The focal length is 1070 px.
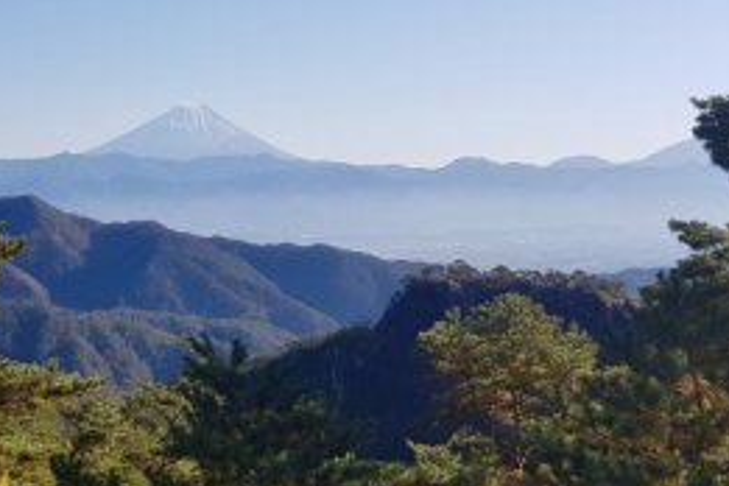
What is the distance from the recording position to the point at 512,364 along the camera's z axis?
24127mm

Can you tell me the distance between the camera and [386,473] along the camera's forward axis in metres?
15.2

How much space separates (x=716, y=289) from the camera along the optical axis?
1533cm

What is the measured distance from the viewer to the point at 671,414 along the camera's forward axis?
1497 cm

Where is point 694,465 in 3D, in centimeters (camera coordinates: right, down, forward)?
(433, 295, 1438)

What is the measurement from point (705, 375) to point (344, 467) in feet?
16.4

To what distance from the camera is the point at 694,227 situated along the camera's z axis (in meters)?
16.8

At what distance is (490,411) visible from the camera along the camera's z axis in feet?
82.0

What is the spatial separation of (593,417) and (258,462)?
4.61m

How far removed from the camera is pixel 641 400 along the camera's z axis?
14176 mm

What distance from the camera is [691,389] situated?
15267 millimetres

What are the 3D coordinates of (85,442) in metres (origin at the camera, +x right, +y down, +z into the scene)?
(-6.86, 4.90, 25.80)

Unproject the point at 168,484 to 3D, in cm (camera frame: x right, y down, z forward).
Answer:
(-268, 331, 1445)

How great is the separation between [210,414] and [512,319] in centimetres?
1228

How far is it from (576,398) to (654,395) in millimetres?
1778

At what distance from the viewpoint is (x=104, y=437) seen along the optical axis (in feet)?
89.7
